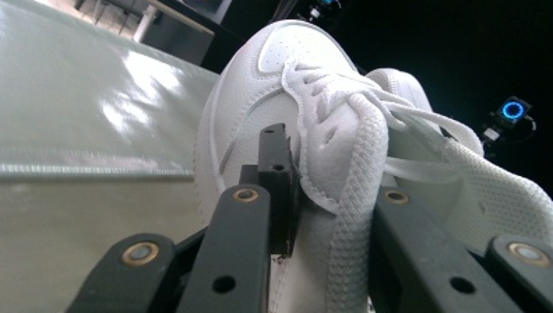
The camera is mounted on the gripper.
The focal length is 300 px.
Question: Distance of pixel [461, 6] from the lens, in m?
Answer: It's roughly 1.11 m from the lens.

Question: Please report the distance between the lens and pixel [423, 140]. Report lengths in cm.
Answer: Around 10 cm.

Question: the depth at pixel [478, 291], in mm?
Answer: Maybe 49 mm.

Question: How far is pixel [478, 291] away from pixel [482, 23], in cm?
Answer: Around 134 cm.

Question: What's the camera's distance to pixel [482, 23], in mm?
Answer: About 1069 mm from the camera.

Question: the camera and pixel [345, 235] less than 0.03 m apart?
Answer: No

